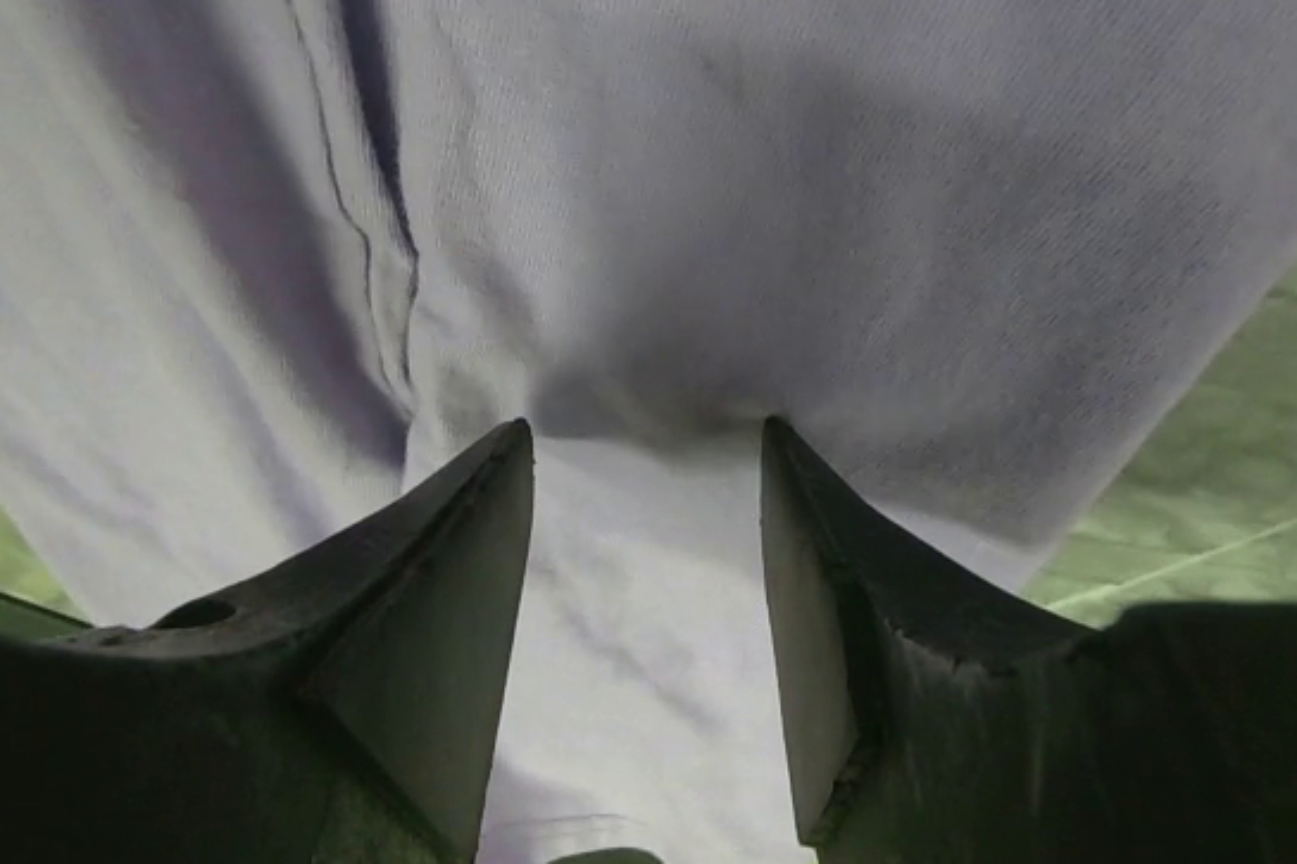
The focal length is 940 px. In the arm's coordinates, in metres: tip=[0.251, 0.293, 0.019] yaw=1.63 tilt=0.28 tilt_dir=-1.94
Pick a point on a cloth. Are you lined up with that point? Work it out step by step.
Cloth: at (362, 113)
Going straight down, the gripper lands at: (644, 437)
Gap right in the image ≈ -0.038 m
Gap up in the image ≈ 0.051 m
Image right, in the arm's axes = (cos(yaw), sin(yaw)) = (cos(1.63), sin(1.63)) = (-0.059, 0.998)
Image up, in the arm's axes = (-sin(yaw), cos(yaw)) = (-0.998, -0.059)
Move = gap right · image right + gap up · image up = -0.038 · (-0.059, 0.998) + 0.051 · (-0.998, -0.059) = (-0.049, -0.041) m
Goal = tip + move = (0.251, 0.293) + (-0.049, -0.041) = (0.202, 0.252) m
Distance to move = √((-0.049)² + (-0.041)²) = 0.064 m
Lined up (within 0.02 m)? 0.064 ≥ 0.02, so no
